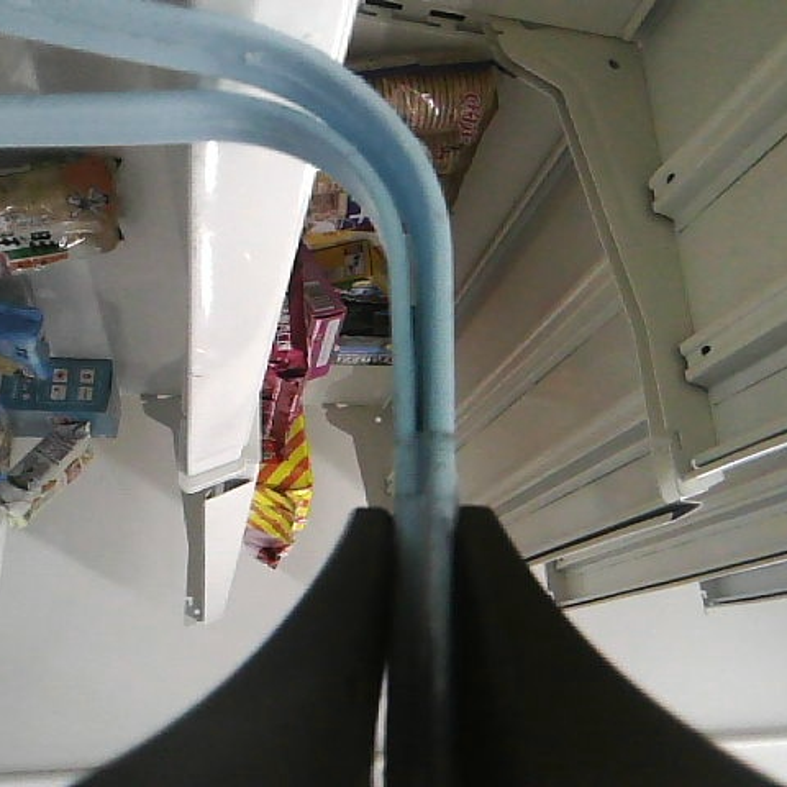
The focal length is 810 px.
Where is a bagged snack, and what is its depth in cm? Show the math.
Position in the image: (58, 459)
Opposite edges: (28, 452), (62, 488)
Apparent span = sqrt((62 - 28)^2 + (488 - 452)^2) = 50 px
True span: about 7.0 cm
Distance from the camera = focal length * true span / apparent span = 810 * 7.0 / 50 = 113.4 cm
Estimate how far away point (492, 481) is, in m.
0.863
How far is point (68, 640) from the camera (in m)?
1.273
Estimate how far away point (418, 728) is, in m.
0.089
